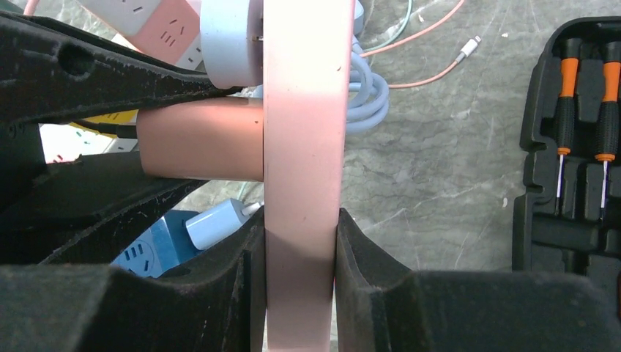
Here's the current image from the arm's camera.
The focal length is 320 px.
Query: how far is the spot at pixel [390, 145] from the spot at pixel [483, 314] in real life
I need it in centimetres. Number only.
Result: 26.9
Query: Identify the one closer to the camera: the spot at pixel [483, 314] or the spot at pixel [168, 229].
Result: spot at pixel [483, 314]
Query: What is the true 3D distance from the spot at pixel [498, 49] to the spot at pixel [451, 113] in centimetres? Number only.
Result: 7.4
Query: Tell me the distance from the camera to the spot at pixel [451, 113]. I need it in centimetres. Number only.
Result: 28.6
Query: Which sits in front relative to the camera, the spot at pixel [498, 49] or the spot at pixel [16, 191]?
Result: spot at pixel [16, 191]
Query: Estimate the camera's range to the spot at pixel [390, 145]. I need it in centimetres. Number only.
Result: 29.1
